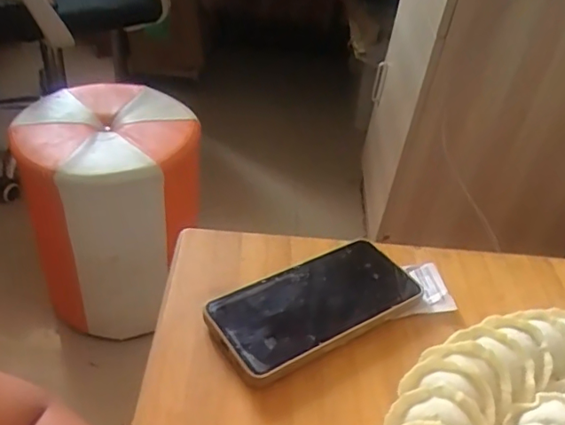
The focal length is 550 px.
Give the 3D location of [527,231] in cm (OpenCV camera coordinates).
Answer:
(49.8, 3.8, 111.8)

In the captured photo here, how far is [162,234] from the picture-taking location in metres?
1.00

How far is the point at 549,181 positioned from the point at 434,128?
10.33 inches

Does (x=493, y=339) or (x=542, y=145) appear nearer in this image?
(x=493, y=339)

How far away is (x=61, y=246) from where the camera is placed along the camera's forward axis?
3.415 feet

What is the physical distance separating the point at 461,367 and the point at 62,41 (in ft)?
4.39

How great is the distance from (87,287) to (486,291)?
85.1 centimetres

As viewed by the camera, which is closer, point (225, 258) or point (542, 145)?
point (225, 258)

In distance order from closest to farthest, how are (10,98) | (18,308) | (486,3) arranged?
(486,3), (18,308), (10,98)

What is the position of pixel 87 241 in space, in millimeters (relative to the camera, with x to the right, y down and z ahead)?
(-355, 53, 1008)

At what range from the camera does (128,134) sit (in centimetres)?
95.3

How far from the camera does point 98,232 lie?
3.215 feet

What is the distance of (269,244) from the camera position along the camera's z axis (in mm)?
483

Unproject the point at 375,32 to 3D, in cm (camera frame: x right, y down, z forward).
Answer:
(25.0, -48.2, 147.8)

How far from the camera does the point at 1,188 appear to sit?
143.6cm

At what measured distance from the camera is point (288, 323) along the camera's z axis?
401 millimetres

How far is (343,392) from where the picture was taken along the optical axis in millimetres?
376

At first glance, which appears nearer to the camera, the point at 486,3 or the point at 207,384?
the point at 207,384

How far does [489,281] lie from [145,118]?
69.4 centimetres

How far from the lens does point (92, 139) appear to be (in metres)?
0.90

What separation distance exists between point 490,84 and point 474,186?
216 millimetres

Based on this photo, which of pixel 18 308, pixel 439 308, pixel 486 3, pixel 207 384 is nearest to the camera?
pixel 207 384

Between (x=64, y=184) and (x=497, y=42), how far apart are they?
0.73m
